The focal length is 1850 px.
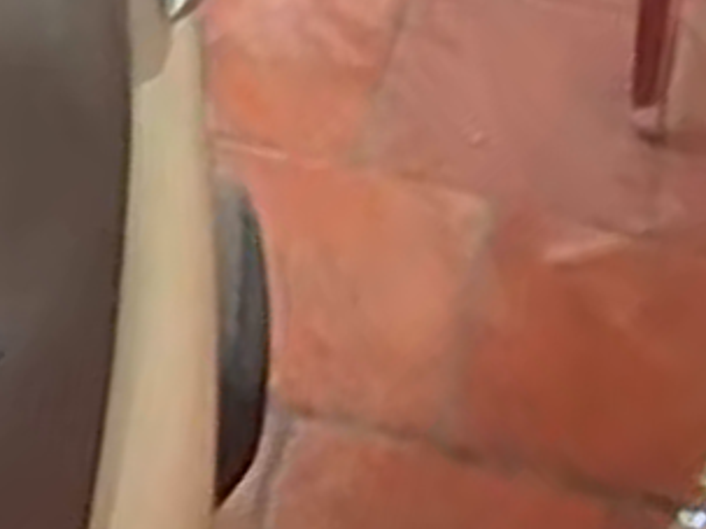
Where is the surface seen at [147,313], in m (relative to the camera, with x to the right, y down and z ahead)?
(-0.098, 0.024, 0.883)

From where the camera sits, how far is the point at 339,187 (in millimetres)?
1843

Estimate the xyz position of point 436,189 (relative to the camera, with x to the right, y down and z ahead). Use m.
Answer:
(0.084, -0.075, 1.869)

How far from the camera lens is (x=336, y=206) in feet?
6.011

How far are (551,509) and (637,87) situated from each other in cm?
52.5

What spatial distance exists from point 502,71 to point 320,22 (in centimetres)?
19.8

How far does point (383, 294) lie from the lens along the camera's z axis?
1796 millimetres

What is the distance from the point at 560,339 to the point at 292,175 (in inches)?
12.06

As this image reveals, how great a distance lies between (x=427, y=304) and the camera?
1.795 metres

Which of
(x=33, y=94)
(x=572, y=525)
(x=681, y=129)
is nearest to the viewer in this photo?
(x=33, y=94)

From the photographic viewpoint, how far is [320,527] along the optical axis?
5.349 ft

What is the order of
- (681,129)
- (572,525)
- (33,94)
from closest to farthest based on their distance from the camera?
1. (33,94)
2. (572,525)
3. (681,129)

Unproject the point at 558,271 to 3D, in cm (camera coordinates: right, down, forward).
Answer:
(19.8, 0.6, 182.5)

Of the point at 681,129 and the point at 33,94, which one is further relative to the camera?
the point at 681,129

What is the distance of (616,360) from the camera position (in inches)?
69.61

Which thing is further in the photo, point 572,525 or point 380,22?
point 380,22

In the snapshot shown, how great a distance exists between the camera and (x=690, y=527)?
161.8cm

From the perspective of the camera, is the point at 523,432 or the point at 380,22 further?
the point at 380,22

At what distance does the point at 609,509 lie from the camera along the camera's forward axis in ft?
5.388

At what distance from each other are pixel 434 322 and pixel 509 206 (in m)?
0.158

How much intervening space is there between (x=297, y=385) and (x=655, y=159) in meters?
0.462

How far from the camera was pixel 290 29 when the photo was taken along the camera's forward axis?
6.399ft

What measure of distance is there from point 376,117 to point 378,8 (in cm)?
15.9
